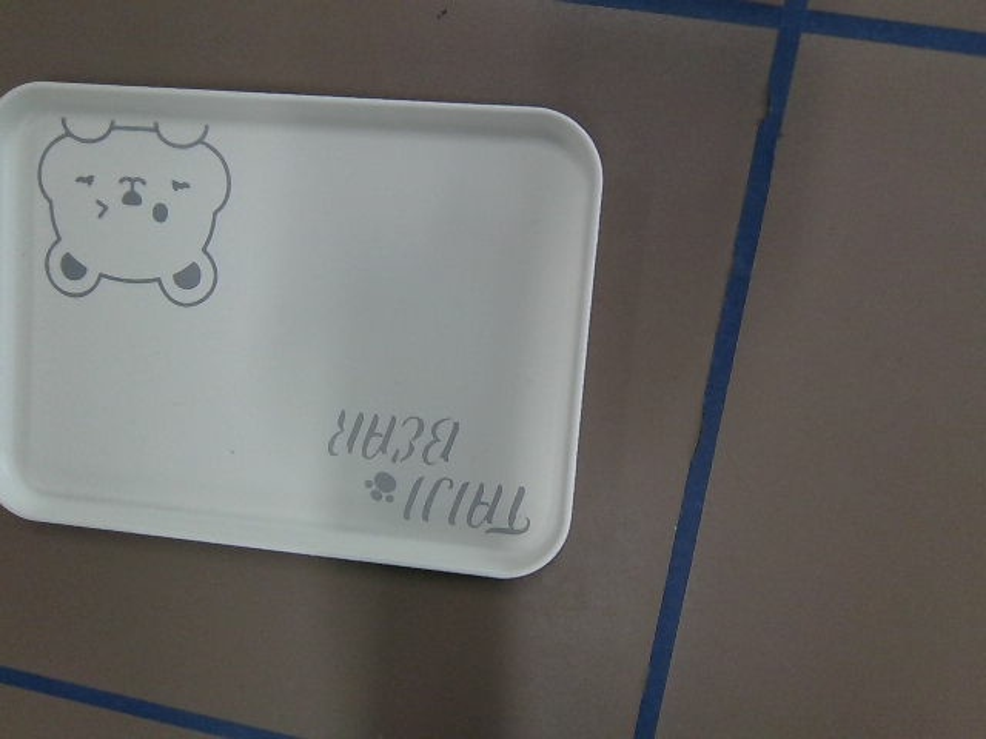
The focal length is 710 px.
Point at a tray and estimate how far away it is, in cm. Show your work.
Location: (296, 316)
Endpoints: (279, 548), (303, 98)
Size in the image = √((303 - 279)² + (548 - 98)²) = 451 px
Physical size ≈ 22.4 cm
Distance from the camera = focal length · physical size / size in the image = 710 · 22.4 / 451 = 35.3 cm
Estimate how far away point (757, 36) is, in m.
0.322
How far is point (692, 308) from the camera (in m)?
0.335
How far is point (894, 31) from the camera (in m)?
0.316
